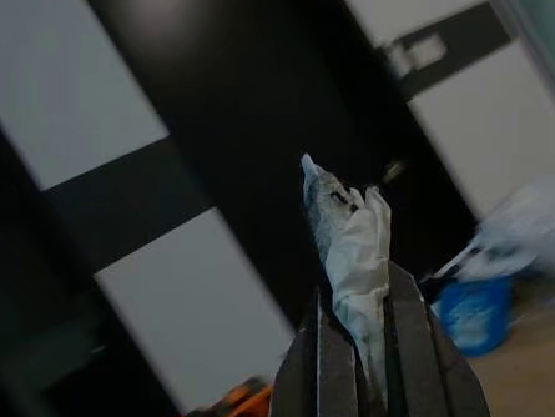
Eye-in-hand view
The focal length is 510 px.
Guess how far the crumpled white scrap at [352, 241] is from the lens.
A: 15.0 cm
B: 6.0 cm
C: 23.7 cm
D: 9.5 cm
D
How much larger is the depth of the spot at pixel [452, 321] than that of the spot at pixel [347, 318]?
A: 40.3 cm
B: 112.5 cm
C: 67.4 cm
A
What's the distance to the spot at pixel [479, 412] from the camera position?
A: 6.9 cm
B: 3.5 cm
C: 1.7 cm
A
